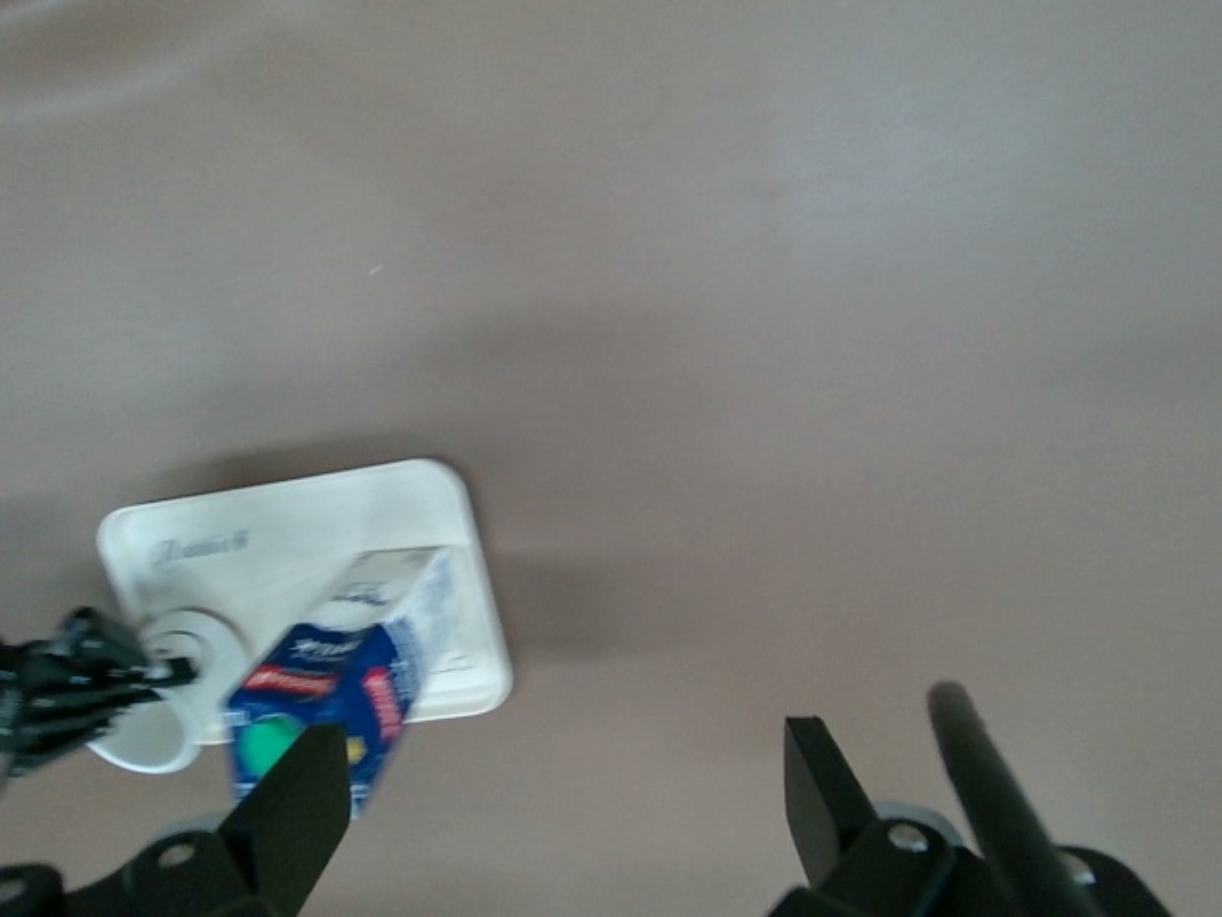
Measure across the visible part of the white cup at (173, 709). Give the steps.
True size ≈ 13.6 cm
Endpoints: (146, 772), (215, 616)
Apparent size = √((215 − 146)² + (772 − 616)²) = 171 px
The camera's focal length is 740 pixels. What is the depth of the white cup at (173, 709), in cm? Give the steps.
Depth = focal length × true size ÷ apparent size = 740 × 13.6 ÷ 171 = 58.9 cm
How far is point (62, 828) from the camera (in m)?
0.704
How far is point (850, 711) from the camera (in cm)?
59.2
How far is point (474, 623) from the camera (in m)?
0.595
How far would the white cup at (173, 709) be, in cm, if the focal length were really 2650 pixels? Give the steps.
Depth = focal length × true size ÷ apparent size = 2650 × 13.6 ÷ 171 = 210.8 cm
